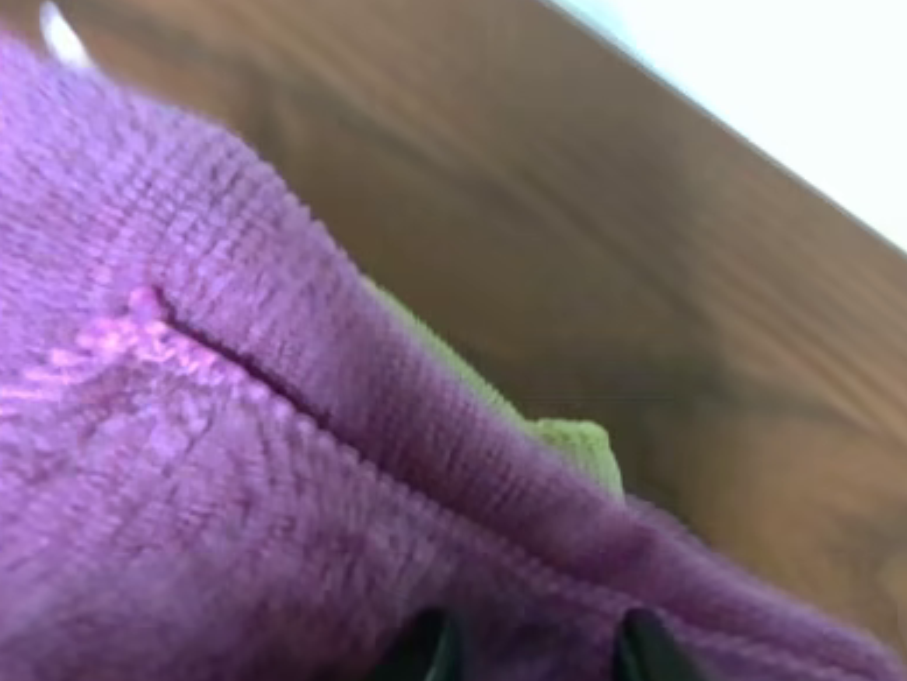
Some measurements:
How far in front of the end effector tip, along its axis, is the cloth at pixel (148, 476)?
14 millimeters

can u tell if the cloth at pixel (148, 476) is left or right of gripper
(A) left (B) right
(A) left

